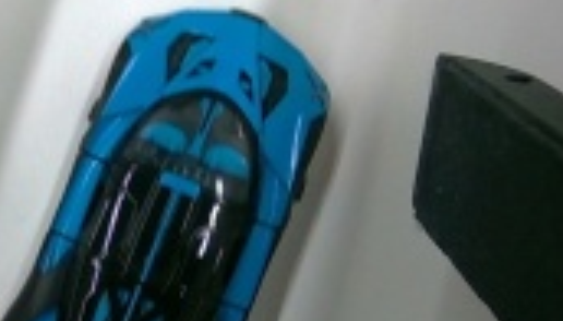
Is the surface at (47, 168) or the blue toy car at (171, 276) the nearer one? the blue toy car at (171, 276)
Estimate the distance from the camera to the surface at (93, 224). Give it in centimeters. about 19.3 cm
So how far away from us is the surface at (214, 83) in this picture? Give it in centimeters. about 20.9 cm
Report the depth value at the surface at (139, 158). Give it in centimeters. about 19.9 cm
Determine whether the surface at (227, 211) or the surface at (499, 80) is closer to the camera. the surface at (499, 80)
